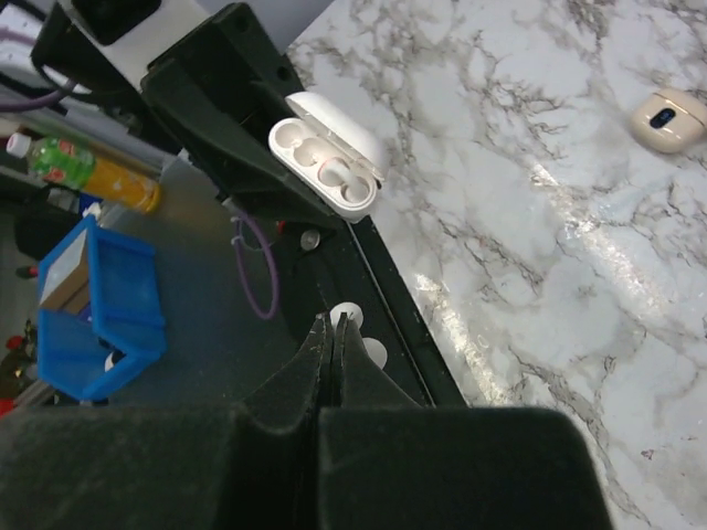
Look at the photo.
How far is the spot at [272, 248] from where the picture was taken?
~59 cm

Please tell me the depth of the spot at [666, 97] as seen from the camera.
~35 cm

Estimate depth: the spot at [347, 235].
~53 cm

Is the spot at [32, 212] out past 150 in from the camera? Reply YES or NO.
NO

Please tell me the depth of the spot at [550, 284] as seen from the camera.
~39 cm

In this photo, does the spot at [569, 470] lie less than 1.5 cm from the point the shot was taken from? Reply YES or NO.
NO

